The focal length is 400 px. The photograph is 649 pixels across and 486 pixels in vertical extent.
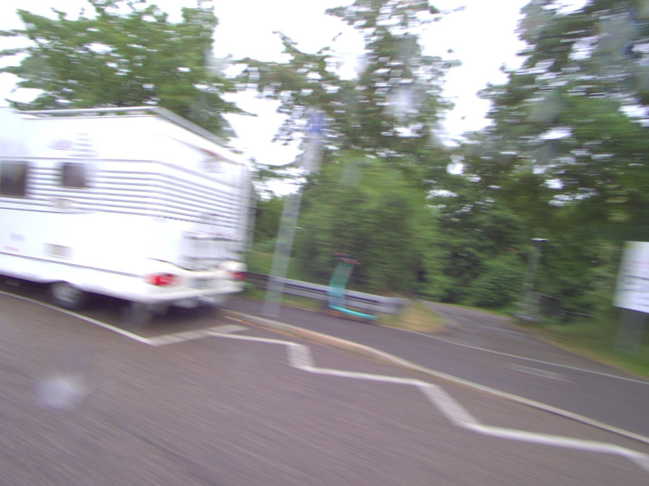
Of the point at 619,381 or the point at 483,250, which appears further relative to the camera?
the point at 483,250

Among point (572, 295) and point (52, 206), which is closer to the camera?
point (52, 206)

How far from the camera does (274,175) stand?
12.2 metres

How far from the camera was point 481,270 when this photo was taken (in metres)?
26.6

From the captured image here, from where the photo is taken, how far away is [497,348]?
756 centimetres

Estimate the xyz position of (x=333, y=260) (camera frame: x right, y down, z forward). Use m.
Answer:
(0.21, 0.41, 9.86)

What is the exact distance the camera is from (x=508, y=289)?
22938mm

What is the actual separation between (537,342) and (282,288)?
241 inches

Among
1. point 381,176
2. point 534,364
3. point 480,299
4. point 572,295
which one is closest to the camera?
point 534,364

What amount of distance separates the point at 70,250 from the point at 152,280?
1.61 meters

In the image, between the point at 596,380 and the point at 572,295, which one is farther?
the point at 572,295

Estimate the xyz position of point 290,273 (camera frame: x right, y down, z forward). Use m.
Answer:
(-0.91, 0.76, 10.46)

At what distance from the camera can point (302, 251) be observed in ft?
34.0

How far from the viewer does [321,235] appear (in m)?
9.19

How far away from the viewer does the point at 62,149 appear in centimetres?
584

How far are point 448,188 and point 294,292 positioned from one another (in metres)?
5.40

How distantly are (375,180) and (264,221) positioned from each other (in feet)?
26.5

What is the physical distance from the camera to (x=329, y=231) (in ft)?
29.7

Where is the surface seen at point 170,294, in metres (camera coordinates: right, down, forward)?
(-2.17, 0.70, 5.52)

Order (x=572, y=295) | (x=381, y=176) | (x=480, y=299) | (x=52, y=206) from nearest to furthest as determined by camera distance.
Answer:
(x=52, y=206) < (x=381, y=176) < (x=480, y=299) < (x=572, y=295)

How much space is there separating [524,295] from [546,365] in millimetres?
17720

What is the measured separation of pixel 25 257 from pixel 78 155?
1.84m

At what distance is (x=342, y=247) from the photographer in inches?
371
